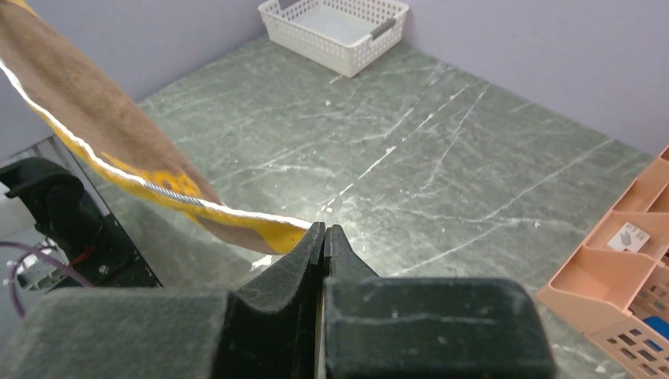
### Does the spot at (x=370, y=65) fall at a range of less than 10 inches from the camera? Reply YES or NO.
NO

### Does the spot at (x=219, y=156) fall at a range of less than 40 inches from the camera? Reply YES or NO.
YES

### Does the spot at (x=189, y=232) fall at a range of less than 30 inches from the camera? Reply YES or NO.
YES

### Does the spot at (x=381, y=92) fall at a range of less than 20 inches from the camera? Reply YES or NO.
NO

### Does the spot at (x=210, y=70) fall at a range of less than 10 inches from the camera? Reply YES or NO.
NO

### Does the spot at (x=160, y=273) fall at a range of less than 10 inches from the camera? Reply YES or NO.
NO

